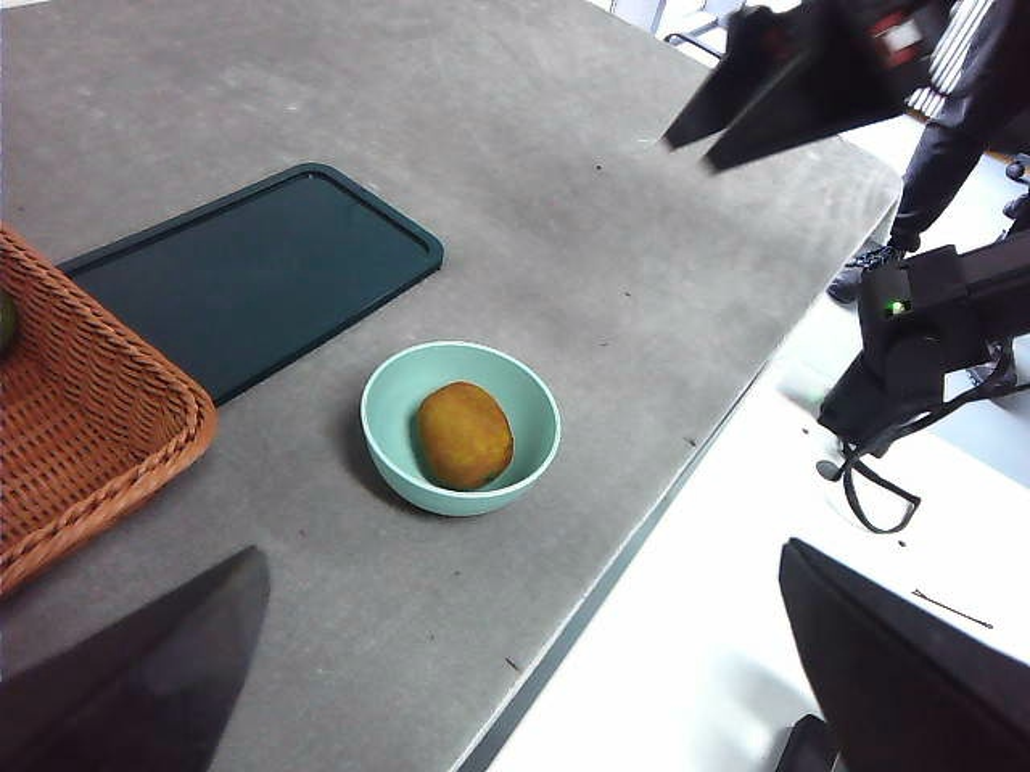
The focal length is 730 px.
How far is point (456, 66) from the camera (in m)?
0.846
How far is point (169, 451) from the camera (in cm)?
36.5
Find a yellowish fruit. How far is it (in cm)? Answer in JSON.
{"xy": [465, 433], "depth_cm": 44.4}
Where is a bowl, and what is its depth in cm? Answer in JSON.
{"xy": [387, 423], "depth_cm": 46.4}
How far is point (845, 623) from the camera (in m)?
0.100
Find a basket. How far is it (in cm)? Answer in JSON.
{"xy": [81, 420], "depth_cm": 42.7}
